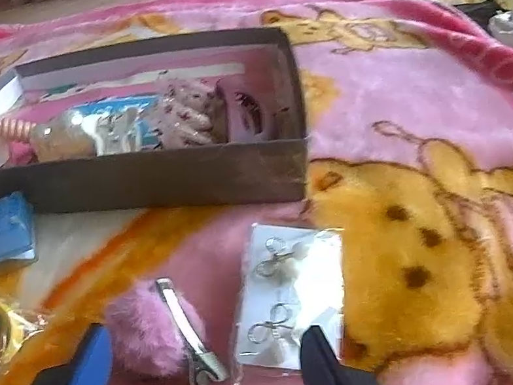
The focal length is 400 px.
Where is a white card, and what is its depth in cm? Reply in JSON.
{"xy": [290, 295], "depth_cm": 15.6}
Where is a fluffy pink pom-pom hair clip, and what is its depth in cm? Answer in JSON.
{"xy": [157, 334], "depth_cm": 14.3}
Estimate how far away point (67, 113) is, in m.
0.265
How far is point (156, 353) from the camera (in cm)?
14.2
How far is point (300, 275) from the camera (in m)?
0.160
